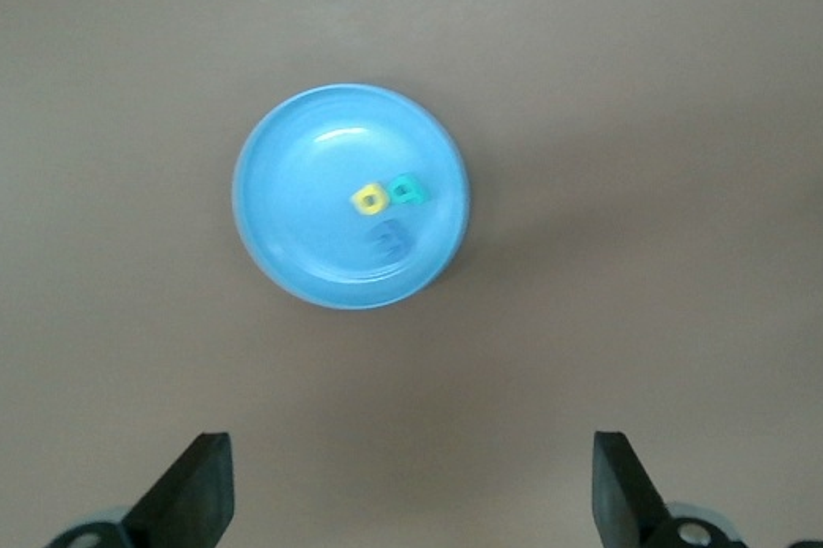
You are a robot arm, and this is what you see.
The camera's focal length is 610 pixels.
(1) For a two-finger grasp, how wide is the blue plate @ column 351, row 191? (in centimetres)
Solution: 20.1
